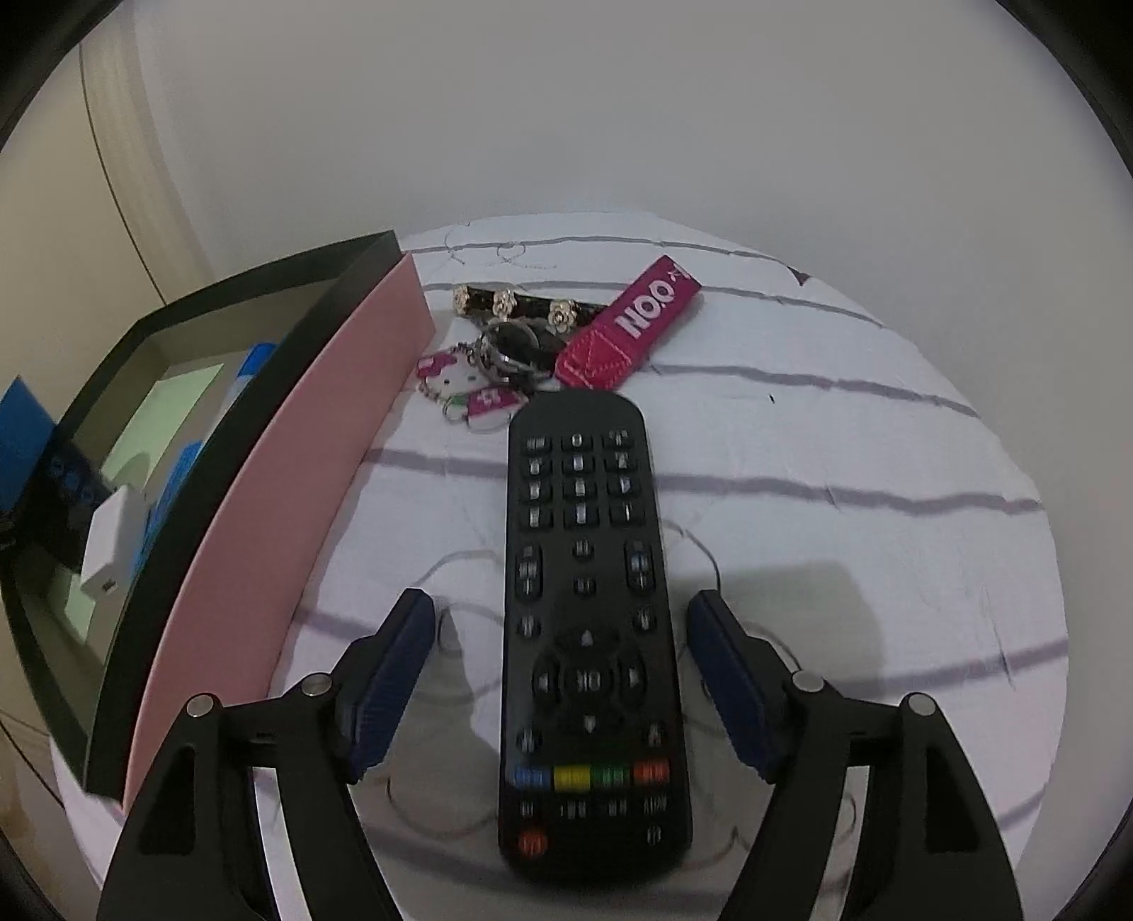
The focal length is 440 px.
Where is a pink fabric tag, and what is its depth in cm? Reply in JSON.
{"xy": [629, 323], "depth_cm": 17.9}
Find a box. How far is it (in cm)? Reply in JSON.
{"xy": [297, 461], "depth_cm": 12.1}
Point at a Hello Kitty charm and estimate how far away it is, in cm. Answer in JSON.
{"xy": [453, 378], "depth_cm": 18.6}
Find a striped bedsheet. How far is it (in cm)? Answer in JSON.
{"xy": [850, 461], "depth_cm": 13.6}
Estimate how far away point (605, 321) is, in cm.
17.7
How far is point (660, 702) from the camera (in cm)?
8.7
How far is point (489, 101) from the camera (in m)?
0.261
